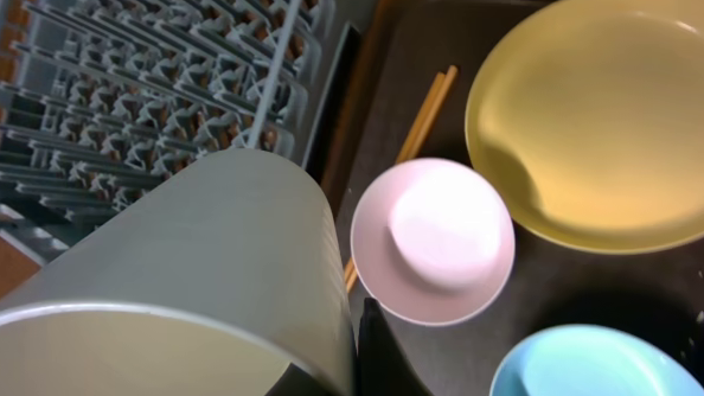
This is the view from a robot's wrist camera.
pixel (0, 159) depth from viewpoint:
53.0 cm
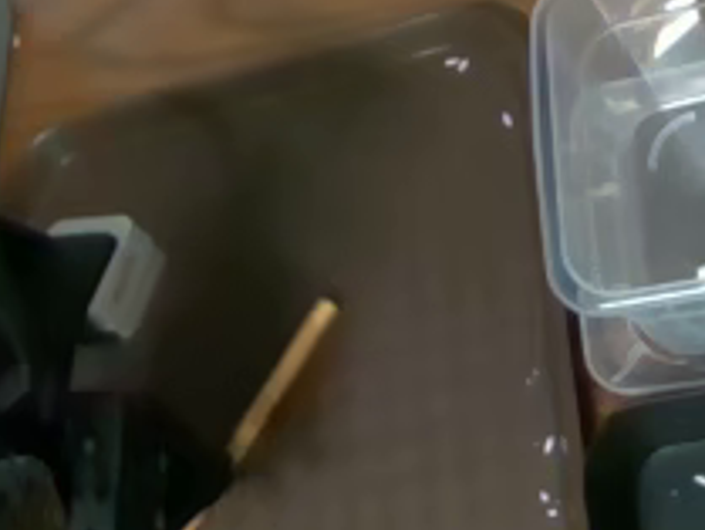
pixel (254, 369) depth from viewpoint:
51.7 cm
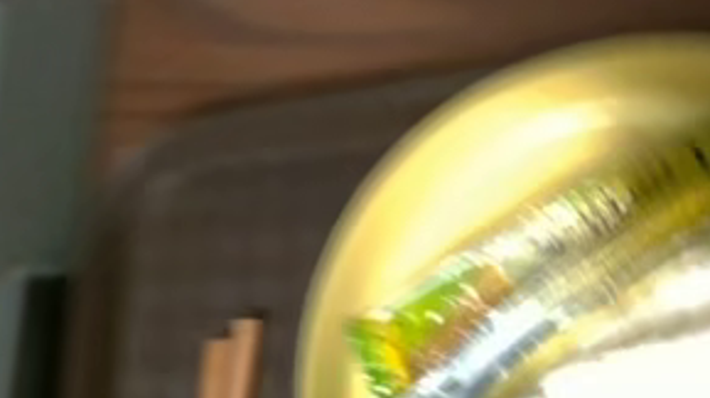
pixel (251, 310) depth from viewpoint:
28.5 cm
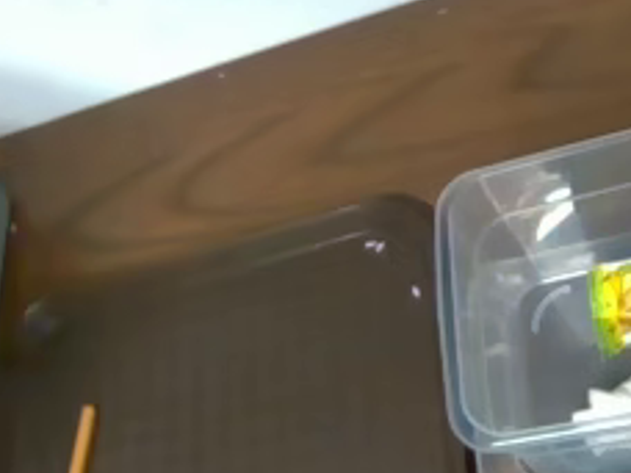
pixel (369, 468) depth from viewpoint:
46.2 cm
